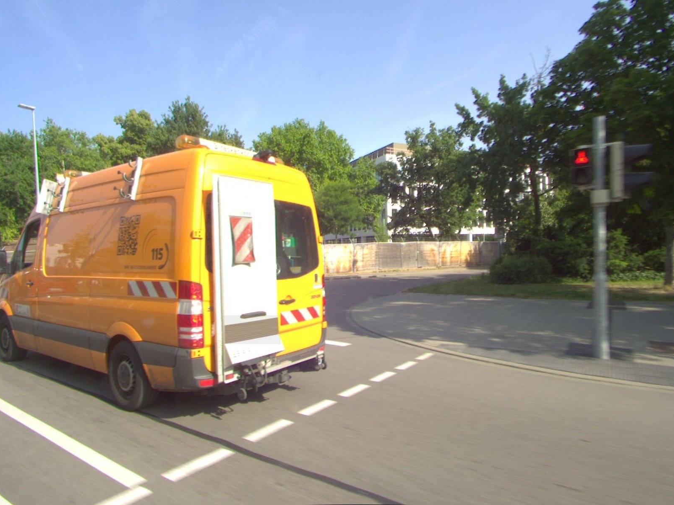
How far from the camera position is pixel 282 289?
4076mm

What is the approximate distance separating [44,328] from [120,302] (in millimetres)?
2086

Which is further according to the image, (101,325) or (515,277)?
(515,277)

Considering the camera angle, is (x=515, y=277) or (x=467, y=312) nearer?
(x=467, y=312)

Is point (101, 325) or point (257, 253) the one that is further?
point (101, 325)

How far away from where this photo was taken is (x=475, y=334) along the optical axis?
7984 mm

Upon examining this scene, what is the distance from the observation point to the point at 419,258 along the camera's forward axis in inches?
1374

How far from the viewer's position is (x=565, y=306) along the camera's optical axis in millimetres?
11360

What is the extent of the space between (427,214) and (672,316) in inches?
1084

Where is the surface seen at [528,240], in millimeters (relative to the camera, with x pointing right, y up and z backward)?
(10499, 607, -22177)

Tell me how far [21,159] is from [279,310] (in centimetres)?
5872

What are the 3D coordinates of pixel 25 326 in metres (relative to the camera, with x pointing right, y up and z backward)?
(-4.30, -0.99, -5.92)

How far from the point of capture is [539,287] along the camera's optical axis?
16354 millimetres

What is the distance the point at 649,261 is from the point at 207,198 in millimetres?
20651

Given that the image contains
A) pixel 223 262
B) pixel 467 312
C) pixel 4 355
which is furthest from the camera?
pixel 467 312

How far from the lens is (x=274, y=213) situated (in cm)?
401

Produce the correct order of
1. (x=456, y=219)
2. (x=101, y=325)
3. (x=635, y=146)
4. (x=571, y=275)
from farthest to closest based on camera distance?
(x=456, y=219) > (x=571, y=275) > (x=635, y=146) > (x=101, y=325)

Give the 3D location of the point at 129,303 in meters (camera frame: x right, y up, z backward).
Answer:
(-2.07, -0.49, -4.24)

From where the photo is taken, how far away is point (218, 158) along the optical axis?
12.7 feet

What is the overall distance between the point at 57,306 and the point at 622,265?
1960 cm

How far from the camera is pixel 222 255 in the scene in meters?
3.60

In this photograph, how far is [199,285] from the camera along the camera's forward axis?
11.5 feet

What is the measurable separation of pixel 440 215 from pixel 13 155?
47.8 m
